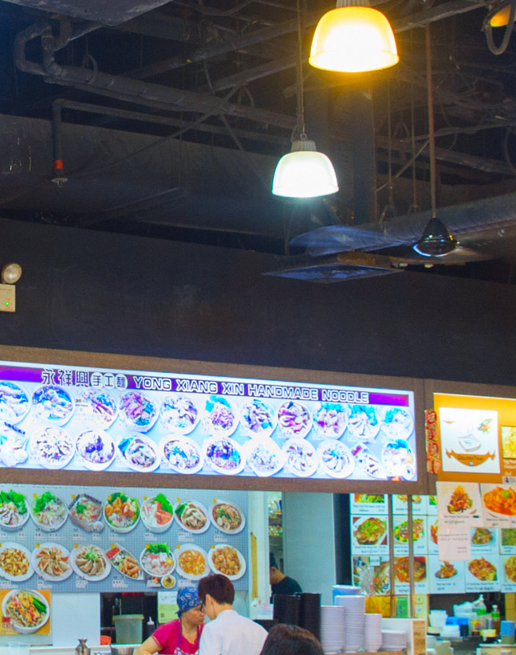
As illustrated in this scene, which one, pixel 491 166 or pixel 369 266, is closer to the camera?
pixel 369 266

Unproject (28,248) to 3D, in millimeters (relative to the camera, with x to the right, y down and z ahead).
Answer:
(-1566, -548, 10609)

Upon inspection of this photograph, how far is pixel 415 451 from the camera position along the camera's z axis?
12.2 m

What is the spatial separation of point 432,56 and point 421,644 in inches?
184

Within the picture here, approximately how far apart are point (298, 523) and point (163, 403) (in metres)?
3.11

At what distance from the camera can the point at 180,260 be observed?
37.3 ft

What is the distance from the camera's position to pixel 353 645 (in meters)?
11.3

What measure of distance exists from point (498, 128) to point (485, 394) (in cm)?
242

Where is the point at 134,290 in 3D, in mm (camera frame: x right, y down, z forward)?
(-885, -270, 11109)

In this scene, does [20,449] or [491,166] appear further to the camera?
[491,166]

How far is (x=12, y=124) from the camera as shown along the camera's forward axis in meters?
9.39

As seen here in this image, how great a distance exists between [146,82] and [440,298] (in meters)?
4.31

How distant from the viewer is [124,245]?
11.1 m

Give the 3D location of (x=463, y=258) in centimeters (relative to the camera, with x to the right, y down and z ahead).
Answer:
(130, -43, 954)

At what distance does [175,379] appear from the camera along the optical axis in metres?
10.9

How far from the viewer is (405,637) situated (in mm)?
11601

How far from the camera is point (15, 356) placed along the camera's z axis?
402 inches

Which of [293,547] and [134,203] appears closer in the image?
[134,203]

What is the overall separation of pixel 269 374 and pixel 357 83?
2.41m

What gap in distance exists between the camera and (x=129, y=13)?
7.88m

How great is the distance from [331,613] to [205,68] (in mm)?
4169
